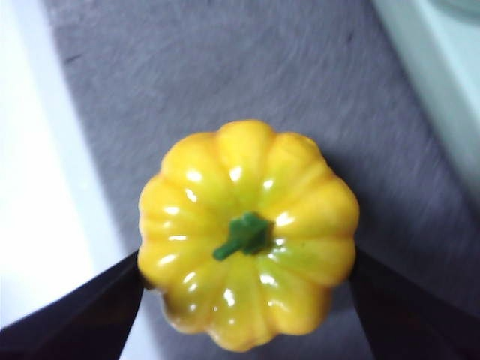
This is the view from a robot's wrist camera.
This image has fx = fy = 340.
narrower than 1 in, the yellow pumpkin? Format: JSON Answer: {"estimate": false}
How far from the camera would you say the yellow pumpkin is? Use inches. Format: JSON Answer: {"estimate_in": 3.7}
